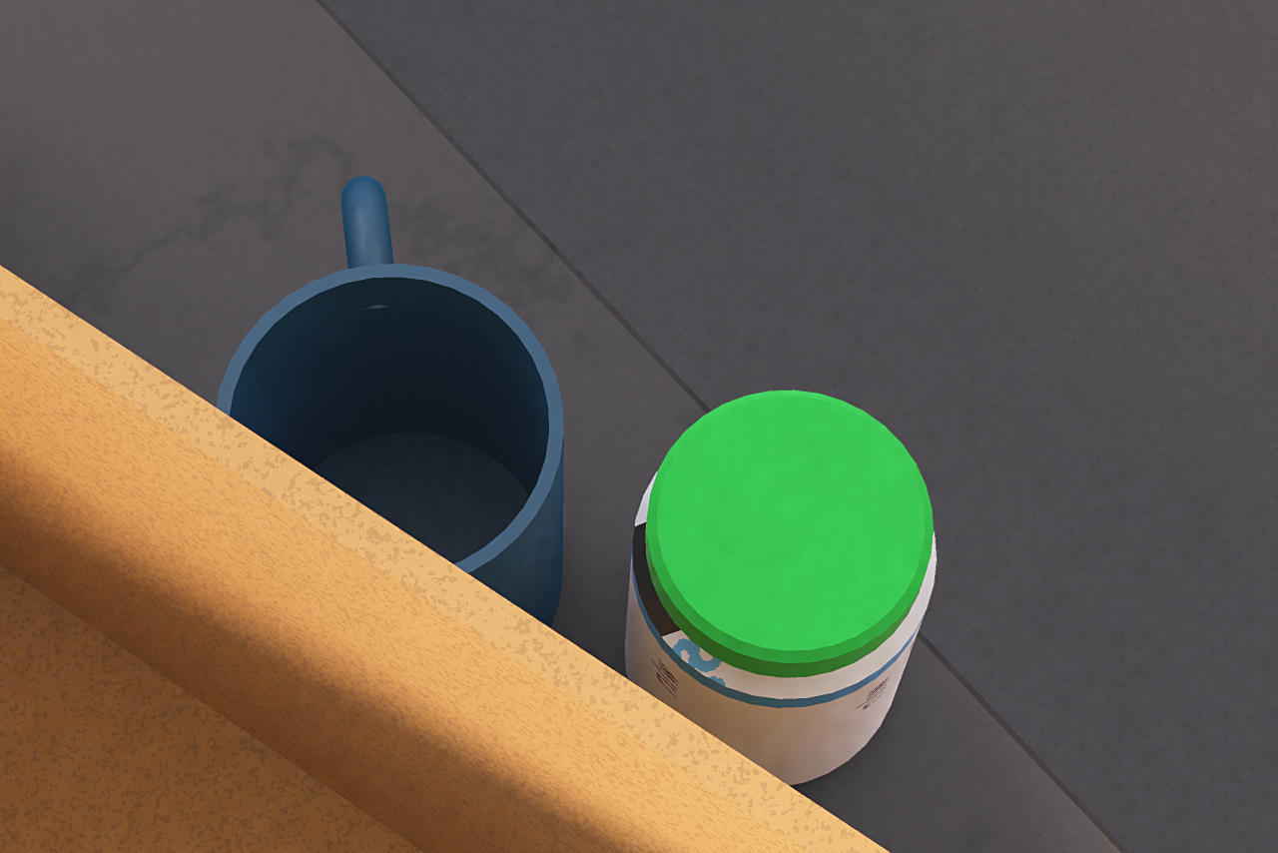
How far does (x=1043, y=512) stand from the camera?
1664 mm

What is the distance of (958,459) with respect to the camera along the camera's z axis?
167.2cm

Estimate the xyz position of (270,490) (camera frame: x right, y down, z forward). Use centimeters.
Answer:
(-6.1, 1.1, 54.5)

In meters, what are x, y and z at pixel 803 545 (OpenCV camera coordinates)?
(0.033, 0.024, 0.666)

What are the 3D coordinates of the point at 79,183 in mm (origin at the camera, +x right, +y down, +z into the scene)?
(-136, -59, 802)

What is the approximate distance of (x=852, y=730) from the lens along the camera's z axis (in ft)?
2.367

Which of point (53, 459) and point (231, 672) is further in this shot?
point (231, 672)

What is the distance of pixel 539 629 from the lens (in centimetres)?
53.8

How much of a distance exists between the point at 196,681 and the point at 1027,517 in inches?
38.24

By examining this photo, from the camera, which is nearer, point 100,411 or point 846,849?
point 846,849

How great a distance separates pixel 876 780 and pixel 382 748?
0.452 feet

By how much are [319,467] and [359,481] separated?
10 millimetres

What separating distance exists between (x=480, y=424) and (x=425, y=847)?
9.8cm

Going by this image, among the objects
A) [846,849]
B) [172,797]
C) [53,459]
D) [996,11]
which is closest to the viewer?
[846,849]

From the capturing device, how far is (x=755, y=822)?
0.531 metres

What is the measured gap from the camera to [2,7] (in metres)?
0.817

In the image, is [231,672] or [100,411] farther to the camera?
[231,672]

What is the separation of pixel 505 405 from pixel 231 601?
114 mm

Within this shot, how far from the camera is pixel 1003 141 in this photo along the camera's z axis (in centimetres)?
173.3

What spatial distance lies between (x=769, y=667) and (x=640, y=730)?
0.135m

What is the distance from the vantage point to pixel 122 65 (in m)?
0.813

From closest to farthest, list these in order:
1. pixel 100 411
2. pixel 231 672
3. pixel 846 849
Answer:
1. pixel 846 849
2. pixel 100 411
3. pixel 231 672

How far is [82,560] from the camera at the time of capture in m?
0.697
